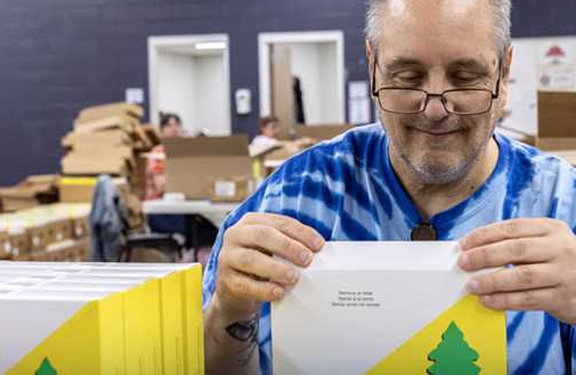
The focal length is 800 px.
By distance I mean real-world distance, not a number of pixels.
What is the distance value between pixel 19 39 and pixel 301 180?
9.71 meters

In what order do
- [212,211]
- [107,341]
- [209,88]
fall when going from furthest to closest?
1. [209,88]
2. [212,211]
3. [107,341]

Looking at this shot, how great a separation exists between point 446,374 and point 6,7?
10.5 m

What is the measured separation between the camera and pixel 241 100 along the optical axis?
964 centimetres

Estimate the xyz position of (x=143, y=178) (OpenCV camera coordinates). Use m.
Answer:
(-1.66, -0.11, 9.22)

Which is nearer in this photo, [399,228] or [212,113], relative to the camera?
[399,228]

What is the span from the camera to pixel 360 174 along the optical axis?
134 centimetres

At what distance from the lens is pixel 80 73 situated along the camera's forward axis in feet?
33.0

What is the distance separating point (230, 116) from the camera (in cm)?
971

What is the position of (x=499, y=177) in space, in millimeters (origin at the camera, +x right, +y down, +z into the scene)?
(343, -17, 1280)

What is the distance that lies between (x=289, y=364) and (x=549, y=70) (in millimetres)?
8701

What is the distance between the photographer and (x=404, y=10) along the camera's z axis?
3.82ft

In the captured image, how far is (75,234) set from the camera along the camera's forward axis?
240 inches

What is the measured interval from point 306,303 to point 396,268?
110 millimetres

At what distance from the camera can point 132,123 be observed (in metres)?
9.06

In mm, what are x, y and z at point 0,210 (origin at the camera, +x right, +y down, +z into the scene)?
(-3167, 251, 8912)

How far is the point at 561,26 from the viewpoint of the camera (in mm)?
8889

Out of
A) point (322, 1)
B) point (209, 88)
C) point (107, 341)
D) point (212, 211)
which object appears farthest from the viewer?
point (209, 88)

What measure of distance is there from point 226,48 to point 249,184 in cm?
519

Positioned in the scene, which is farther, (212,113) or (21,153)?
(212,113)

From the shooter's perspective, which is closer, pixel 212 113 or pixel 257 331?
pixel 257 331

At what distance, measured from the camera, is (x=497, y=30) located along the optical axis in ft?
3.87

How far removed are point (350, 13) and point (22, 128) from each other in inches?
174
